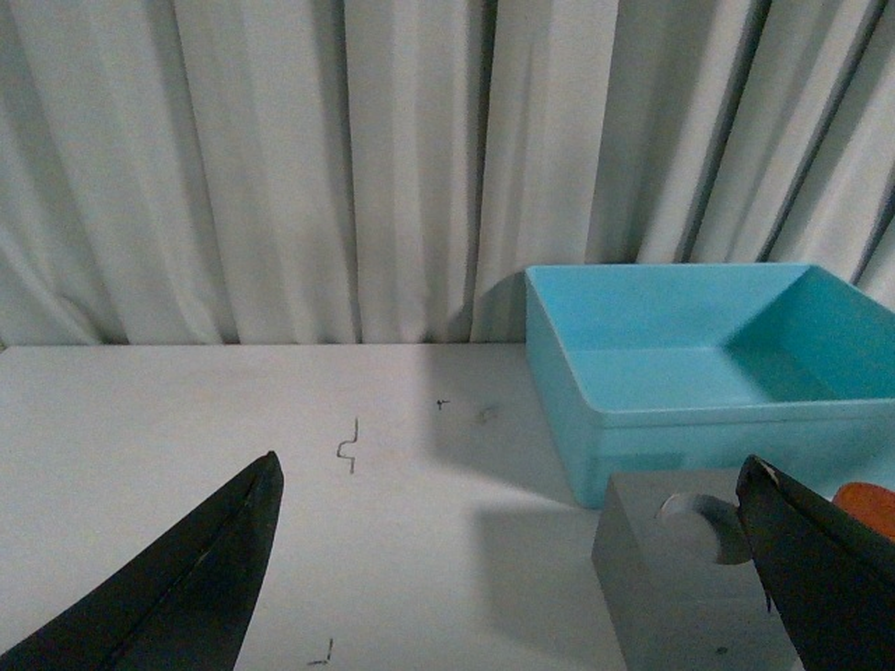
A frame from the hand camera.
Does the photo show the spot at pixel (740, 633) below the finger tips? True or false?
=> True
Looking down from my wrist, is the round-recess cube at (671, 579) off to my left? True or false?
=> False
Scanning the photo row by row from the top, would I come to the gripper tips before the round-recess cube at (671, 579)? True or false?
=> True
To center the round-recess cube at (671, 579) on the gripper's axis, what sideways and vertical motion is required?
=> Right 0.104 m / down 0.172 m
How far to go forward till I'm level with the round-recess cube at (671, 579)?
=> Around 0.104 m
